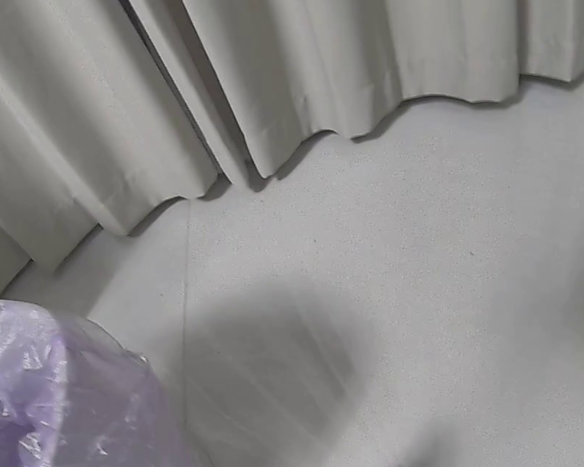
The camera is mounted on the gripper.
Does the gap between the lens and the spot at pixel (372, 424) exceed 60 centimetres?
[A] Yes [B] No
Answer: [B] No
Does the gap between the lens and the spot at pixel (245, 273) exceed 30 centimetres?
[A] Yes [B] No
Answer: [A] Yes
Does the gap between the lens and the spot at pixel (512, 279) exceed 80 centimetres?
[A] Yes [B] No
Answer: [B] No
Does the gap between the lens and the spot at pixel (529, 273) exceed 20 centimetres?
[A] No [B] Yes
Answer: [B] Yes
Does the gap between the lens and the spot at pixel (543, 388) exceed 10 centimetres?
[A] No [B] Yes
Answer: [B] Yes
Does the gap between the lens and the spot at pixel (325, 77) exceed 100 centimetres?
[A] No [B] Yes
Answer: [A] No
